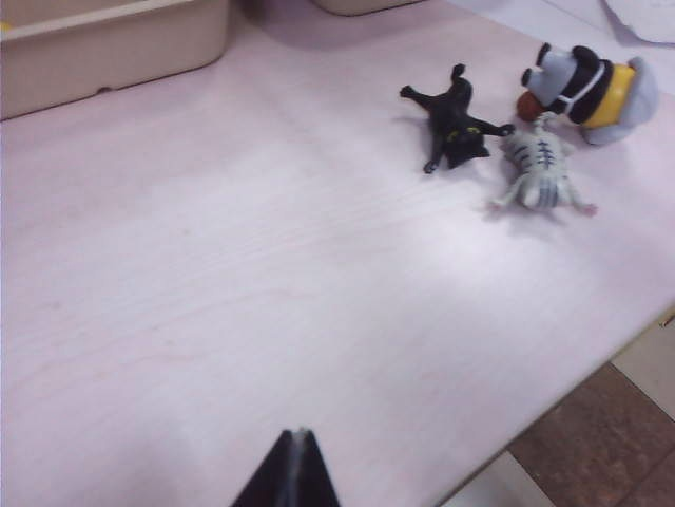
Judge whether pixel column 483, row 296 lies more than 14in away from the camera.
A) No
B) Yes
A
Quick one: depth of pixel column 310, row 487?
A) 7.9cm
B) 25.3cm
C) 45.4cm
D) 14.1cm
A
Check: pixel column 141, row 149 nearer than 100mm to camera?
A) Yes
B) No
B
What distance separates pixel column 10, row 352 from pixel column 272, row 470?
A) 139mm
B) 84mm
A
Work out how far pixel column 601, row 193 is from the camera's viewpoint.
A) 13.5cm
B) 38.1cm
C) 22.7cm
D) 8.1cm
C
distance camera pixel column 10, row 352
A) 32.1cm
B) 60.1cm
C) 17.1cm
C
